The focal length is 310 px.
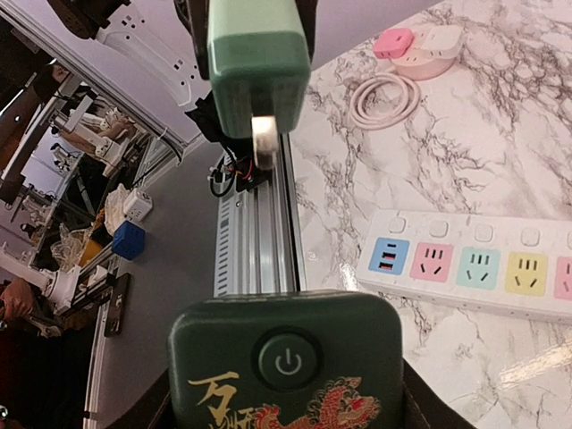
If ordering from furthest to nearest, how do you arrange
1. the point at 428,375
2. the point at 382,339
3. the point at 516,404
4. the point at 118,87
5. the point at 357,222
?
the point at 118,87 > the point at 357,222 > the point at 428,375 > the point at 516,404 > the point at 382,339

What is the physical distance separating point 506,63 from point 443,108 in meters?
0.125

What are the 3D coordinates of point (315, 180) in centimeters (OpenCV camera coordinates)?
(5.1, -4.5, 42.3)

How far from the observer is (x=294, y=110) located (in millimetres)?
88

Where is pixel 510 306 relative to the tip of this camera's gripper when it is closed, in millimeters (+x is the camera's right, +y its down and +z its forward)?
(172, 18, 85)

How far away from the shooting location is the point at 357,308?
6.6cm

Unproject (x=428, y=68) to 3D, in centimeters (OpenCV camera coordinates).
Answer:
(21.0, -20.2, 36.7)

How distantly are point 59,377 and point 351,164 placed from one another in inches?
37.95

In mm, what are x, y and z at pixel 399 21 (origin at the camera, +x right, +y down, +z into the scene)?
(254, -404, 533)

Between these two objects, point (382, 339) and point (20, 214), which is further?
point (20, 214)

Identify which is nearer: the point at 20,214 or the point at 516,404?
the point at 516,404

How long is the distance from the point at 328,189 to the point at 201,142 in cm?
45.4

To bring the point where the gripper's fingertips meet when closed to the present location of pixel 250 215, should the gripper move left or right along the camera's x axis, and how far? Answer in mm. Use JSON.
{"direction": "left", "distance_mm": 44}

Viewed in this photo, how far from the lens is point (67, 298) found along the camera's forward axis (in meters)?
0.784

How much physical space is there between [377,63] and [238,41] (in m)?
0.494

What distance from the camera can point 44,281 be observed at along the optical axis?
757 mm

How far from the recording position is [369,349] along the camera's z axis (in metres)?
0.063

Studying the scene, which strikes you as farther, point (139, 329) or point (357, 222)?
point (139, 329)

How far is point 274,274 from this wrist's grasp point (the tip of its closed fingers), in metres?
0.291

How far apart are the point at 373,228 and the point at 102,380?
2.030ft

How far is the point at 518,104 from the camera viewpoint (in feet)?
0.895

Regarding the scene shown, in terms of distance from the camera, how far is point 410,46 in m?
0.397

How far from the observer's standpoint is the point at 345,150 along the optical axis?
1.366 feet

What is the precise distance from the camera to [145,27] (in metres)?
0.356

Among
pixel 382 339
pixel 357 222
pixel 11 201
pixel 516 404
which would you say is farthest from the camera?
pixel 11 201

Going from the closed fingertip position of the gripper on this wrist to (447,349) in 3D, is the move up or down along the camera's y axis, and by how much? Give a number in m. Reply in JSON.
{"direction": "down", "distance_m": 0.064}
